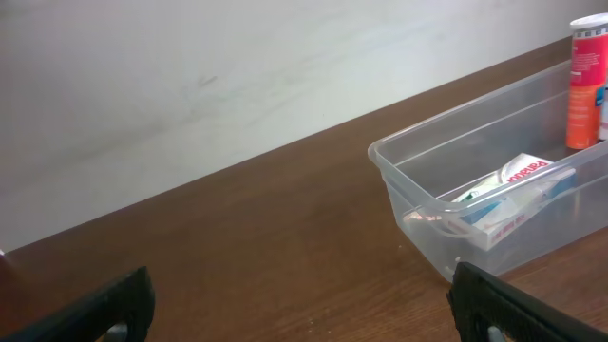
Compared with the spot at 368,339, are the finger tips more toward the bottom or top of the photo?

top

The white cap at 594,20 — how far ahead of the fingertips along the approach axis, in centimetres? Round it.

26

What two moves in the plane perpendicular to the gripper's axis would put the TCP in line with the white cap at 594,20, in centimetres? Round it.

right: 28 and up: 7

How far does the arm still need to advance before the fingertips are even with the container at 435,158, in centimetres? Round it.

24

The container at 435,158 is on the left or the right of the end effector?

right

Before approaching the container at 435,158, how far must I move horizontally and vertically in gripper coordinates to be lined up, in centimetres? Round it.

right: 14 and down: 6

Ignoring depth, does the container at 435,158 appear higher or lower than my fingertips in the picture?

higher

